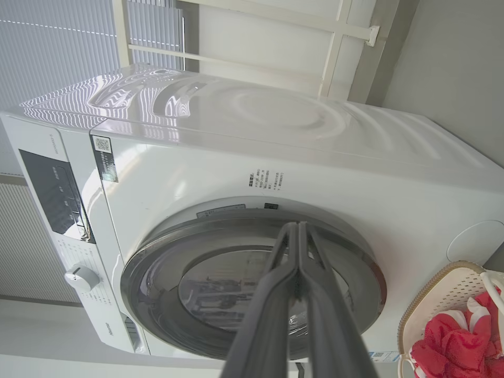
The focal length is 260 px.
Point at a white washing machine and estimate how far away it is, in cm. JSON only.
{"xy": [175, 159], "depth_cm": 36.3}
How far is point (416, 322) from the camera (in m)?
0.543
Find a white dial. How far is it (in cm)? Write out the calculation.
Position in the image: (81, 277)
Opposite edges: (70, 269), (93, 287)
Span in the image = √((93 - 70)² + (287 - 269)²) = 29 px
Physical span ≈ 5.6 cm
Depth = focal length · physical span / span in the image = 260 · 5.6 / 29 = 50.2 cm
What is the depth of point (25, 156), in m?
0.371
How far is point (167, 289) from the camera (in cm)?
47.7
